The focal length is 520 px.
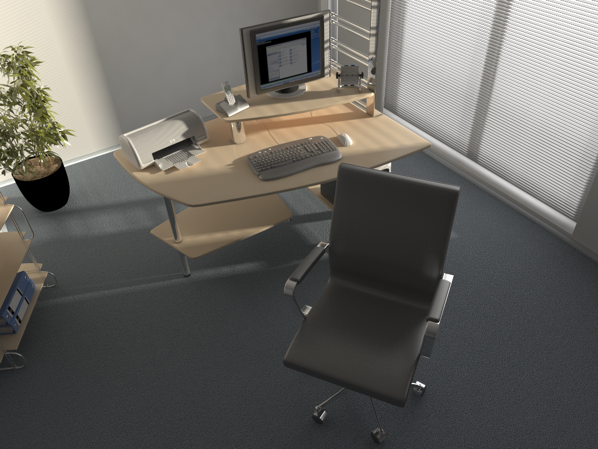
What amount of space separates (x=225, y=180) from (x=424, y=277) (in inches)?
43.4

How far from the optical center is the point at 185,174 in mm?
2663

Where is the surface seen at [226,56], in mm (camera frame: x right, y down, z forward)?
(-616, -1423, 4390)

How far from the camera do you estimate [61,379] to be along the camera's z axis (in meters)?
2.61

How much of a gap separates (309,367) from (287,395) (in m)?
0.59

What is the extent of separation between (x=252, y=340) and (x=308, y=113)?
53.6 inches

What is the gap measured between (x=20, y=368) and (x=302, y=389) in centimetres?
147

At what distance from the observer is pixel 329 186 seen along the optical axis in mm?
3323

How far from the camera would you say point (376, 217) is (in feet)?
6.89

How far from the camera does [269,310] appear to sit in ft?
9.51

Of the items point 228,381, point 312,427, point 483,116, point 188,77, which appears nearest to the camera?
point 312,427

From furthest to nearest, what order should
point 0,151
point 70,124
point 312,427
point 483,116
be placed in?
point 70,124 > point 483,116 > point 0,151 > point 312,427

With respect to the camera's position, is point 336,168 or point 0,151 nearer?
point 336,168

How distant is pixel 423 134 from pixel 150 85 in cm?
223

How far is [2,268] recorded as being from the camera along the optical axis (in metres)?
2.69

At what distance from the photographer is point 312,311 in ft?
7.19

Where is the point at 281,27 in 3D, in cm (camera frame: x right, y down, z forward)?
(-9, -102, 268)

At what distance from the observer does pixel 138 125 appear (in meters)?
4.30

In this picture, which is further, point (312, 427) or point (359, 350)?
point (312, 427)

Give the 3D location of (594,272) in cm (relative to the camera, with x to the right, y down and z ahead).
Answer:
(172, 28, 301)

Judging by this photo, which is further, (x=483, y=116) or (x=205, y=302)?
(x=483, y=116)

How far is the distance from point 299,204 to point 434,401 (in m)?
1.66

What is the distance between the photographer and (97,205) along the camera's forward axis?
3710 mm
